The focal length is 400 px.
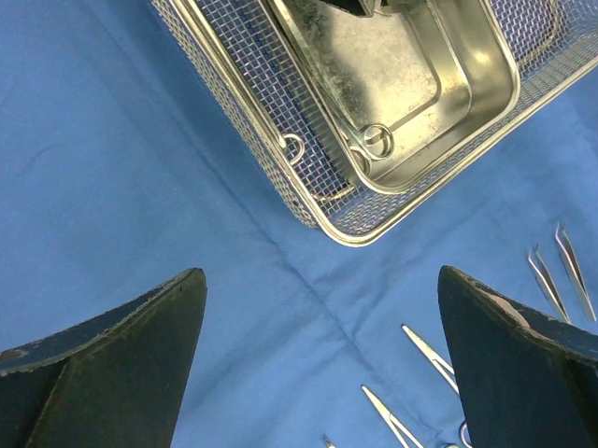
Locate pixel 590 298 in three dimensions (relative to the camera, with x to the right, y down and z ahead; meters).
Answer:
(0.299, 0.076, 0.391)

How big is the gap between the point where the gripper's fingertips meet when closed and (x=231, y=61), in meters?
0.127

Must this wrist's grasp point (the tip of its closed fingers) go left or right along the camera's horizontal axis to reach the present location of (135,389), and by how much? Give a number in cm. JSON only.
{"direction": "left", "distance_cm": 4.6}

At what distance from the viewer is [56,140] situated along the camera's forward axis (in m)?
0.246

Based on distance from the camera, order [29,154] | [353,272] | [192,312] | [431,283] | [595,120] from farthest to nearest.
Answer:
1. [595,120]
2. [431,283]
3. [353,272]
4. [29,154]
5. [192,312]

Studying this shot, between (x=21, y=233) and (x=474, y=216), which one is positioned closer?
(x=21, y=233)

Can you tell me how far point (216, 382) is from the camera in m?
0.280

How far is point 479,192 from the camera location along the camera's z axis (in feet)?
1.126

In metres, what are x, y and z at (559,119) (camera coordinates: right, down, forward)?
(0.250, -0.101, 0.369)

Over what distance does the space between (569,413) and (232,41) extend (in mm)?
276

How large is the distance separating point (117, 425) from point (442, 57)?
32.9 cm

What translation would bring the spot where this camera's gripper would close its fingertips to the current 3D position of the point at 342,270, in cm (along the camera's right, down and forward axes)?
(2.5, 1.6, 15.6)

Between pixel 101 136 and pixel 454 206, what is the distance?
26.9 cm

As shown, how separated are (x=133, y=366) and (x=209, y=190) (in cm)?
18.9

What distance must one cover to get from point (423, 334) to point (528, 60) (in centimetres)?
26.4

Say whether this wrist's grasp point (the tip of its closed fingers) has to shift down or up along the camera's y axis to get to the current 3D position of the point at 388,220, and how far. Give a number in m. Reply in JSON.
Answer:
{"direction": "up", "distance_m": 0.021}

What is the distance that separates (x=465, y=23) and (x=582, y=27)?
15.8cm

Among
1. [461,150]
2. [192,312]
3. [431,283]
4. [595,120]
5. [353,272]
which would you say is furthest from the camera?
[595,120]

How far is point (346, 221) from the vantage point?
267 millimetres

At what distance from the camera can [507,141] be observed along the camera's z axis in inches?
13.81

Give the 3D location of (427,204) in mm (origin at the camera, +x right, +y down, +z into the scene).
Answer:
(106, -16, 327)

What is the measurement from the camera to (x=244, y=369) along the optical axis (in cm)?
28.5

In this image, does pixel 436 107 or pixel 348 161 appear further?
pixel 436 107

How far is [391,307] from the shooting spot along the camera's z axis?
0.320m

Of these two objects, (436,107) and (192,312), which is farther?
(436,107)

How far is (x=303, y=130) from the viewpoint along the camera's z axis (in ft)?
0.960

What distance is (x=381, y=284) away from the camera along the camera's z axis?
0.316 meters
